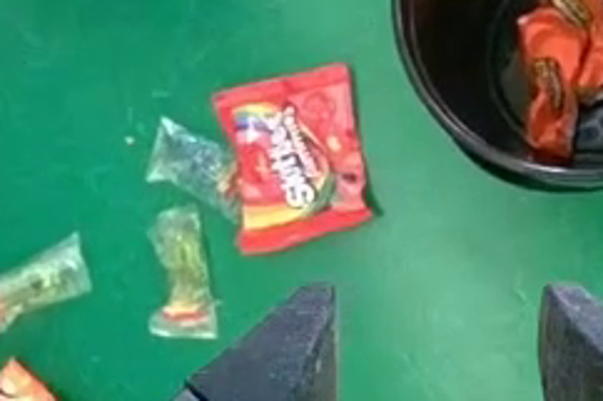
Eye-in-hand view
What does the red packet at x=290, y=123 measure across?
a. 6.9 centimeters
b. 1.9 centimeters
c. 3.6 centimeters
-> a
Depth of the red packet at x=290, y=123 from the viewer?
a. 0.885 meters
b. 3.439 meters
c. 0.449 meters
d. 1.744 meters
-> c
